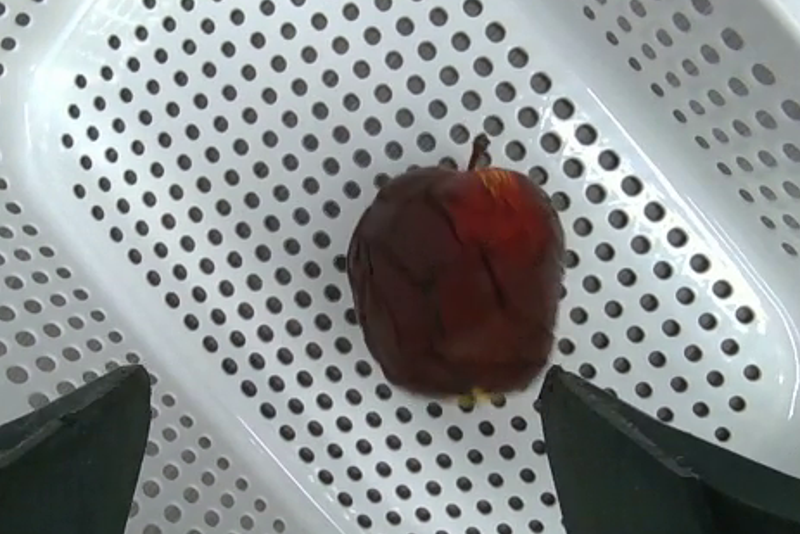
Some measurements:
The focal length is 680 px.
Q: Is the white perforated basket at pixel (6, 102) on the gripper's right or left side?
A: left
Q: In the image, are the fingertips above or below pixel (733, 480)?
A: Above.
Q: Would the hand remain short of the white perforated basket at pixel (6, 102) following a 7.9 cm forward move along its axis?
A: Yes.
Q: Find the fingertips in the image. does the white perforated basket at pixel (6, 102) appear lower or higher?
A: Higher.
